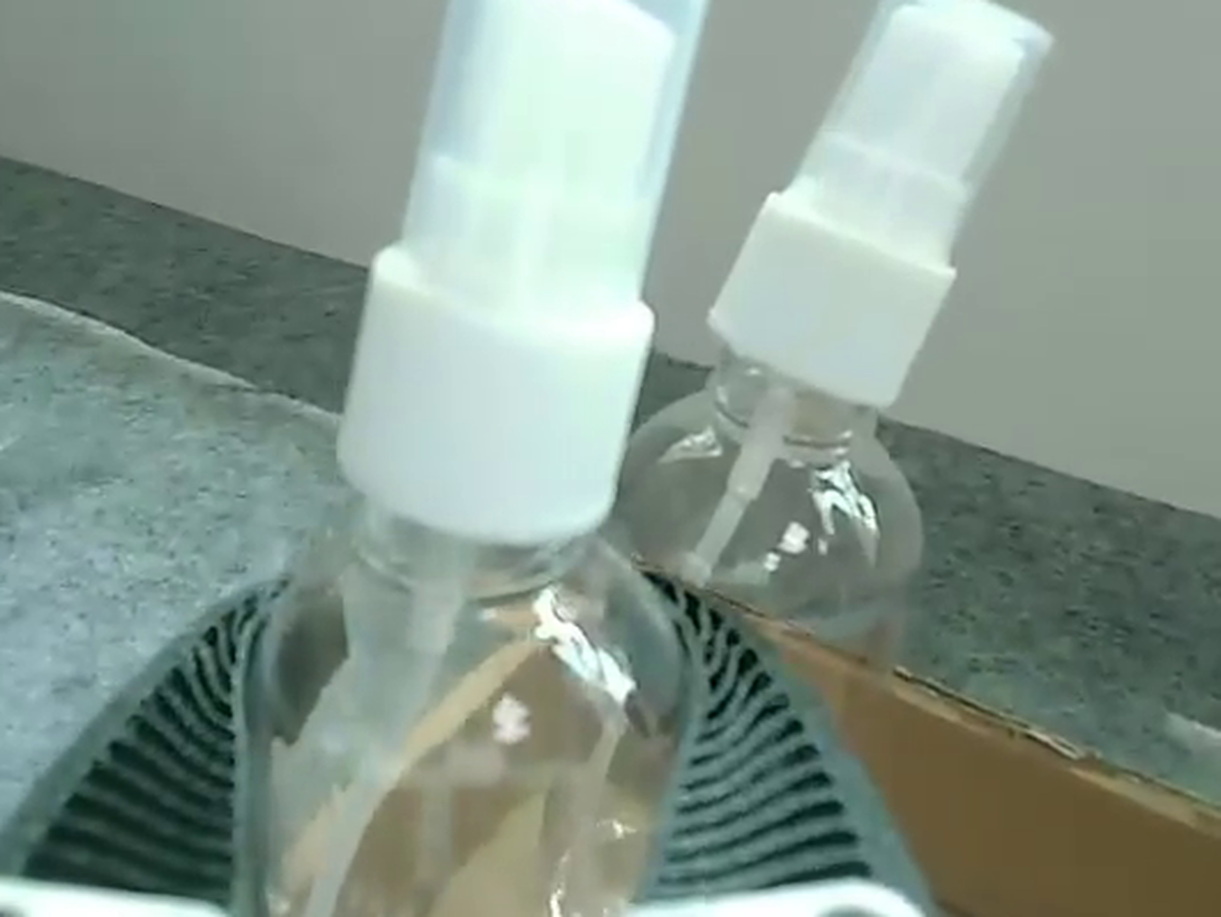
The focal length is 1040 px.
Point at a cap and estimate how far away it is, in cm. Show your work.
Location: (839, 282)
Opposite edges: (810, 149), (962, 225)
Size in pixels = sqrt((962 - 810)**2 + (225 - 149)**2) = 170 px
Physical size ~ 1.8 cm
Depth = focal length * physical size / size in pixels = 1040 * 1.8 / 170 = 11.0 cm
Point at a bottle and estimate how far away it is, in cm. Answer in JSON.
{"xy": [763, 491], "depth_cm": 12.2}
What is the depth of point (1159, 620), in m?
0.257
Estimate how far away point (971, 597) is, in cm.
25.8
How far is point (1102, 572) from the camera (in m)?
0.272
